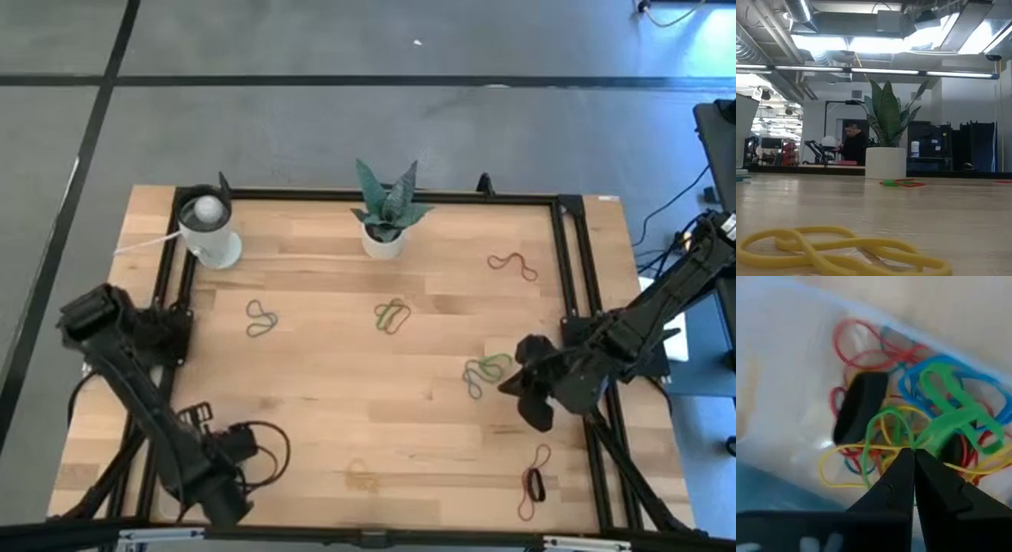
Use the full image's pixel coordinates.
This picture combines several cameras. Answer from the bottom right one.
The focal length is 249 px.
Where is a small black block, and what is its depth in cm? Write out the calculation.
Location: (859, 406)
Opposite edges: (843, 444), (875, 371)
Apparent size = √((875 − 843)² + (444 − 371)²) = 80 px
Actual size ≈ 5.7 cm
Distance from the camera = focal length × actual size ÷ apparent size = 249 × 5.7 ÷ 80 = 17.7 cm
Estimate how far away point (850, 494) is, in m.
0.234
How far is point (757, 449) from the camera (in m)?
0.230
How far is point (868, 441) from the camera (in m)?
0.176
